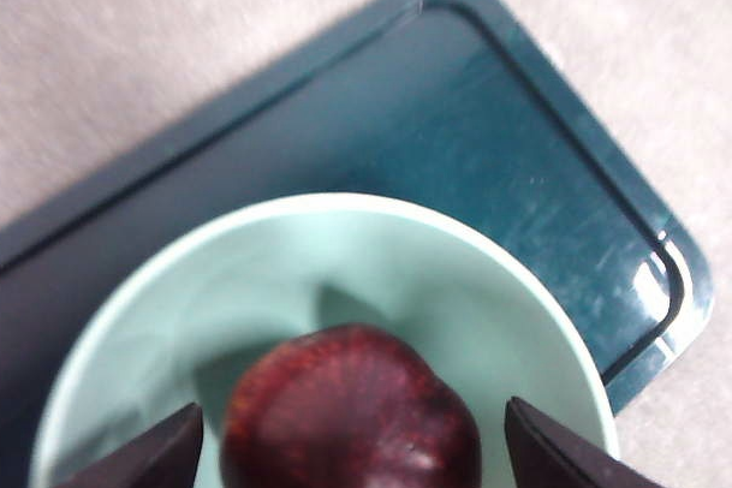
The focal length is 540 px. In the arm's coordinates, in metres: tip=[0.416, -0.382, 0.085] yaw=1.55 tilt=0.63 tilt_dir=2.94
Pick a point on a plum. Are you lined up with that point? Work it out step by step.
Plum: at (350, 450)
Going straight down, the gripper lands at: (360, 415)
Offset right in the picture ~ -0.004 m
Offset up in the picture ~ -0.007 m
Picture right, in the arm's axes = (cos(yaw), sin(yaw)) = (cos(1.55), sin(1.55)) = (0.021, 1.000)
Picture up, in the arm's axes = (-sin(yaw), cos(yaw)) = (-1.000, 0.021)
Move = offset right * picture right + offset up * picture up = -0.004 * (0.021, 1.000) + (-0.007) * (-1.000, 0.021) = (0.007, -0.004) m
Target = tip + move = (0.416, -0.382) + (0.007, -0.004) = (0.423, -0.386) m
Distance to move = sqrt(0.007**2 + (-0.004)**2) = 0.008 m
Lined up (within 0.02 m)? 0.008 < 0.02, so yes
